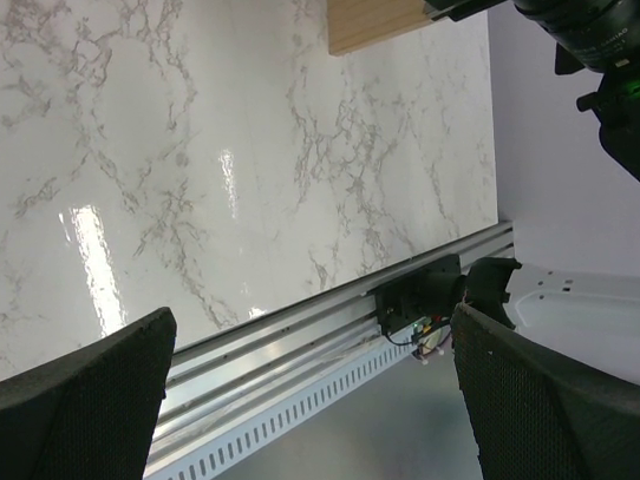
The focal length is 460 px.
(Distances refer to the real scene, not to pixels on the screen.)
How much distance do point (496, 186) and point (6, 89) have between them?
2.539 feet

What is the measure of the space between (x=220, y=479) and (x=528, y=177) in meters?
0.695

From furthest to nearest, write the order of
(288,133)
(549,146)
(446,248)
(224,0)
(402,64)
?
(549,146) → (446,248) → (402,64) → (288,133) → (224,0)

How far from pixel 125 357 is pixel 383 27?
0.455 m

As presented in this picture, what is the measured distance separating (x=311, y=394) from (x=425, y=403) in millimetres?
247

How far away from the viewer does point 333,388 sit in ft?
1.831

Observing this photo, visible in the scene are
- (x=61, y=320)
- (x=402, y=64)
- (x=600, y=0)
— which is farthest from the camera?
(x=402, y=64)

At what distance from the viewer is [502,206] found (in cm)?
87.2

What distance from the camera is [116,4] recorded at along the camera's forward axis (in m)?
0.374

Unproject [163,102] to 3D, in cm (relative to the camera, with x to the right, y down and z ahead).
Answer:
(-13.6, -12.0, 40.3)

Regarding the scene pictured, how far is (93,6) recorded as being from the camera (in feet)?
1.187

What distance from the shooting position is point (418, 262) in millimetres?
674

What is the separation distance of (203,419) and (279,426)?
0.325 feet

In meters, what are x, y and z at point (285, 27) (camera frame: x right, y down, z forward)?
(-0.037, -0.222, 0.492)

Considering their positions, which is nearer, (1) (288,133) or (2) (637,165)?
(2) (637,165)

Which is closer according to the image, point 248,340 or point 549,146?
point 248,340

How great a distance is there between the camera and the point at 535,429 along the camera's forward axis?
9.1 cm

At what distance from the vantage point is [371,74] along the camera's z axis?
0.587 meters

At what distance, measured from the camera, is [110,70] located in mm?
372

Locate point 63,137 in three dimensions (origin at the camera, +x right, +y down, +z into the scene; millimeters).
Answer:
(-195, -78, 349)

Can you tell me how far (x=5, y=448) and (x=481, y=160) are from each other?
0.803 metres

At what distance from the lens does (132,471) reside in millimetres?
114

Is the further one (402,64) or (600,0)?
(402,64)
